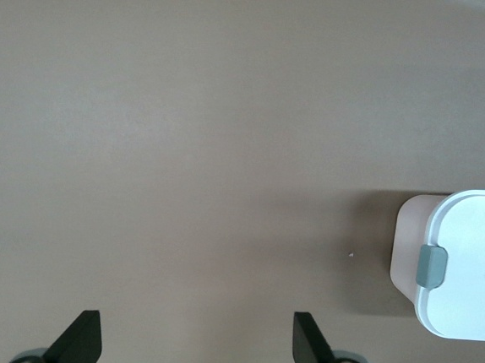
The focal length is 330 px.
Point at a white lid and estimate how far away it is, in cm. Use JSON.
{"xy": [449, 299], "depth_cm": 50.2}
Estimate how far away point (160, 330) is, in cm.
67.2
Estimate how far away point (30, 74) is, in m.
0.594
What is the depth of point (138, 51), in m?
0.588
